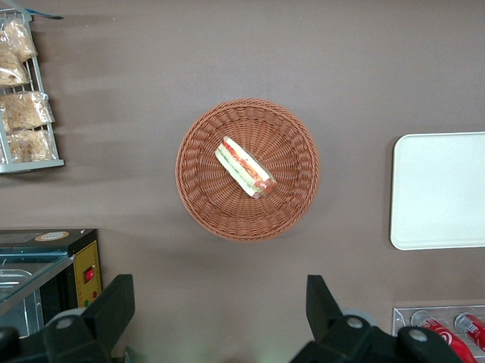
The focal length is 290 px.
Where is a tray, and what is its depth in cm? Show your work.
Pixel: (438, 178)
Opposite edges: (437, 134), (437, 247)
Span in pixels = 247 − 134 = 113 px
Real span ≈ 25.2 cm
Depth = focal length × real span / span in pixels = 290 × 25.2 / 113 = 64.7 cm
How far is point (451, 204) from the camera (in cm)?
63.9
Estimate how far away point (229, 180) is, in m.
0.615
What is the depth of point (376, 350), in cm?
9.3
